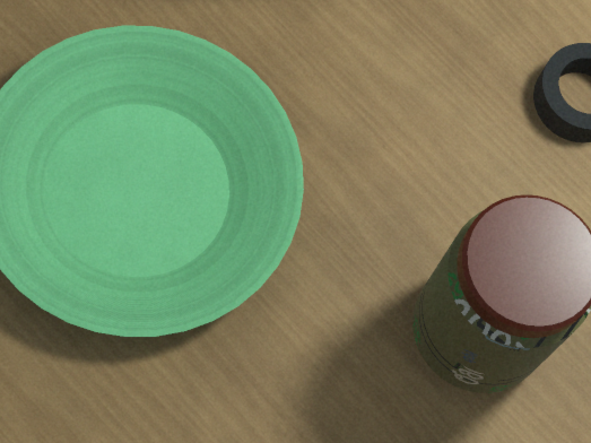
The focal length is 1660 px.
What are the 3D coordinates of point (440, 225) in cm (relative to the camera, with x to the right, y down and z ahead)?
(7.5, 0.2, 86.3)

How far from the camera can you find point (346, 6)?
898 mm

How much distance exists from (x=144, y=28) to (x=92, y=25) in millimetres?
37

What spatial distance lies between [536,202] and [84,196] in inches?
9.24

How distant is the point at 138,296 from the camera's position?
822 millimetres

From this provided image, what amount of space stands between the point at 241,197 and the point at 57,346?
12.0 cm

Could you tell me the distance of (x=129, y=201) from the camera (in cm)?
84.3

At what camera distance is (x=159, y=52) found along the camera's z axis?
85.8cm

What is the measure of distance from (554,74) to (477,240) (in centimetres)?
17.2

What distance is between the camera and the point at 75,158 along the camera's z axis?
33.37 inches

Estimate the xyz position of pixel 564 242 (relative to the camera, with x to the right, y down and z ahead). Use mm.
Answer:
(120, 9, 744)

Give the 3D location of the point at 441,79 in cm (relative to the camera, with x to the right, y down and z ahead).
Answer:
(7.8, -7.6, 89.0)

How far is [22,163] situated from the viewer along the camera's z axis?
837 millimetres

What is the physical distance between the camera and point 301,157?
0.84 m

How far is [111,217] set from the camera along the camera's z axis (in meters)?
0.84

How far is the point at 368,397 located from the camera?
32.62 inches
